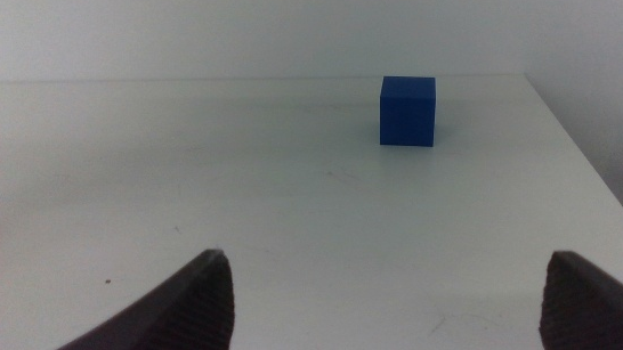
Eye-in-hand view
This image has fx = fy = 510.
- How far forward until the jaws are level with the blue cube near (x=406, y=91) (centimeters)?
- About 36.3 cm.
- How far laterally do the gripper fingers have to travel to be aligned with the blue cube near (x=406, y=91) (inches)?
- 1.3 in to the right, roughly.
